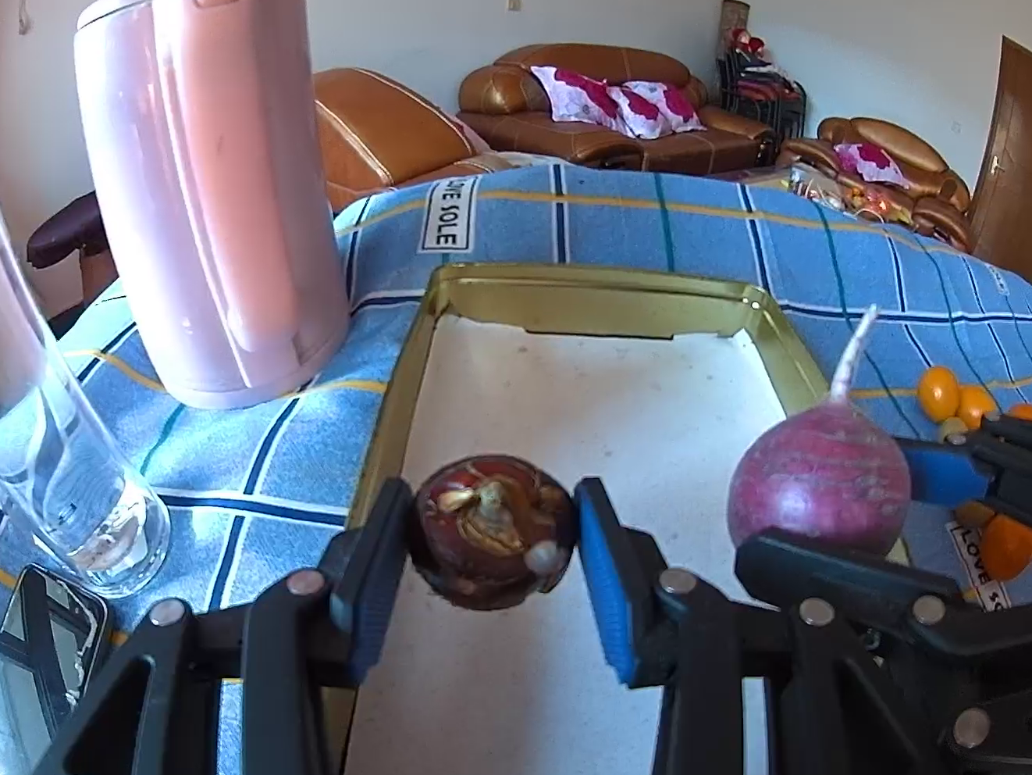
Input: Which side of the image would the small dark fruit located at x=490, y=540 move toward on its way to the pink kettle, the left or the right?
Output: left
Input: in the picture, is the pink kettle down or up relative to the small dark fruit located at x=490, y=540?
Output: up
Input: Is the small dark fruit located at x=490, y=540 under 2 cm wide? Answer yes or no.
Output: no
